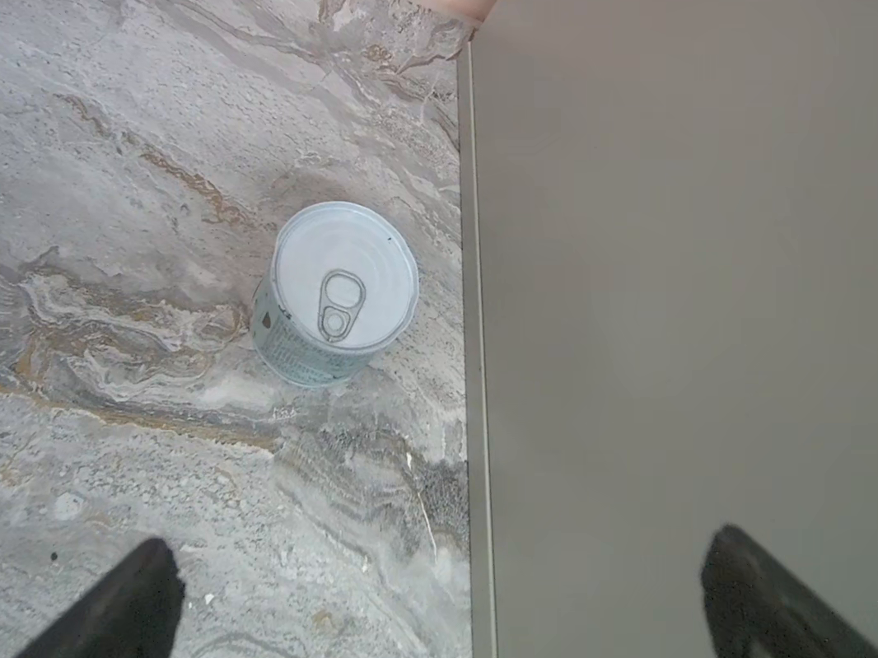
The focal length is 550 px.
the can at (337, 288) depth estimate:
26.5 cm
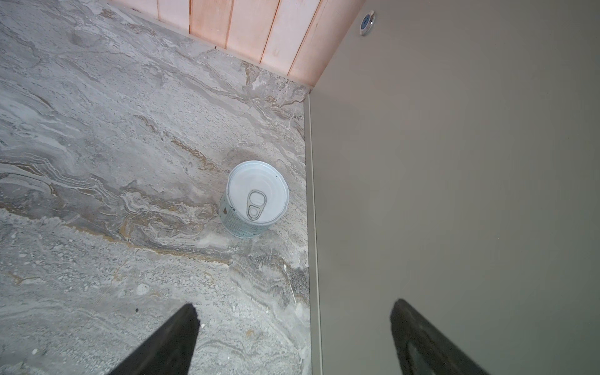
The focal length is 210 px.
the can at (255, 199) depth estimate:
23.7 cm
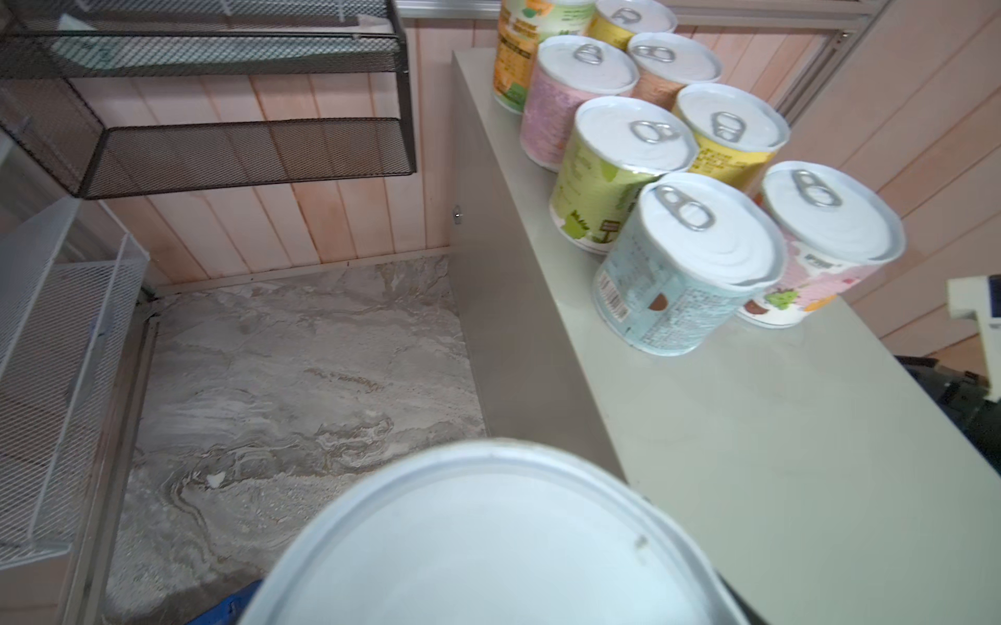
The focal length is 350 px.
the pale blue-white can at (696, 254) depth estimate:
16.7 cm
